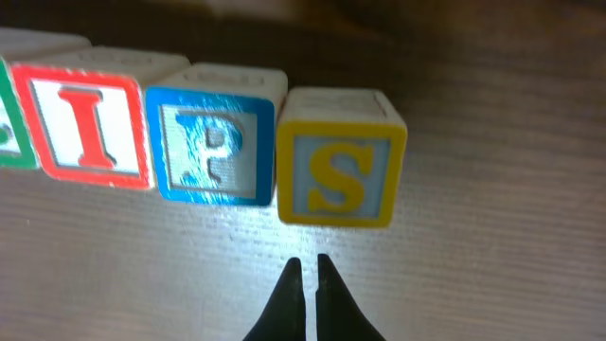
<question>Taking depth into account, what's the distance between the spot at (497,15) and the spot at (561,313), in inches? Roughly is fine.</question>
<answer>5 inches</answer>
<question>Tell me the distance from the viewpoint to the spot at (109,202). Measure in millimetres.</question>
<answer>121 millimetres</answer>
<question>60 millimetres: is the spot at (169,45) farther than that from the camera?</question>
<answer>yes</answer>
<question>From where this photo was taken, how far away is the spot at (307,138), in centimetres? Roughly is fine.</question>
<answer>7 centimetres</answer>
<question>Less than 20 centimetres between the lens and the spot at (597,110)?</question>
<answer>yes</answer>
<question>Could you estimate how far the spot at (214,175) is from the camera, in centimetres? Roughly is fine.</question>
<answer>8 centimetres</answer>
